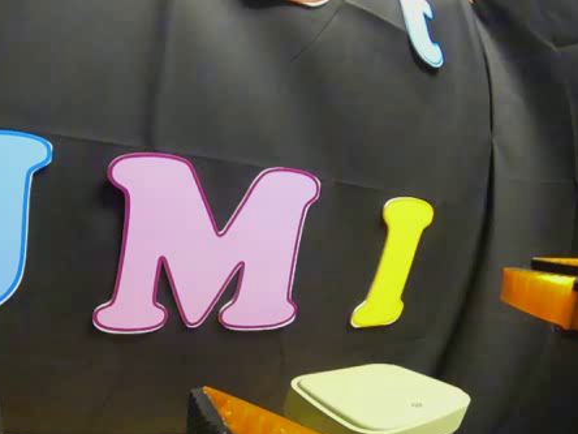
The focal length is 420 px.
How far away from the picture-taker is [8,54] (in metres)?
0.43

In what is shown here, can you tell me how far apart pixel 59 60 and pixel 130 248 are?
32.8 centimetres

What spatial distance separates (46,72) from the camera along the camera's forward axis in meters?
0.47

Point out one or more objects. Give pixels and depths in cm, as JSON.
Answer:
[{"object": "bin", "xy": [379, 404], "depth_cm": 48.3}]

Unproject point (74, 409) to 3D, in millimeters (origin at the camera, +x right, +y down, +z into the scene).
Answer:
(-326, 385, 575)

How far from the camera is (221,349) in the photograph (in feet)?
2.26

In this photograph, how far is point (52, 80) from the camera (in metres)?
0.48

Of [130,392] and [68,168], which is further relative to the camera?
[130,392]

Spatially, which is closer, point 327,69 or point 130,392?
point 130,392

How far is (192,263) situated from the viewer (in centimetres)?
62.3

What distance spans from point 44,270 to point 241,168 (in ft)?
1.15

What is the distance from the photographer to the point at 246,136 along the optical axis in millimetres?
662

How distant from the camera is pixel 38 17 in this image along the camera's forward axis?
0.46 metres

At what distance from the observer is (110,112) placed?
0.53 m

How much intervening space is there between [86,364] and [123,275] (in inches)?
7.12

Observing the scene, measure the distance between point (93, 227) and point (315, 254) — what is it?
1.310ft

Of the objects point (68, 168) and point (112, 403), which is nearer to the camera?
point (68, 168)

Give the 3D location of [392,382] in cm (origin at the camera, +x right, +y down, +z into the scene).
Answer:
(17.8, 26.1, 56.6)
